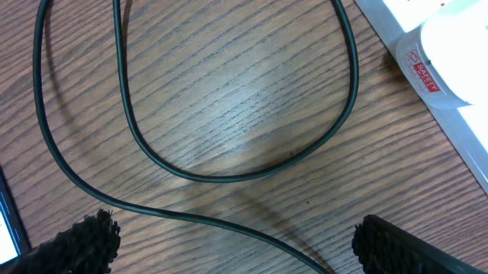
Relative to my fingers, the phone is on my left.
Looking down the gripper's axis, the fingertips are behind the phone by 6 cm.
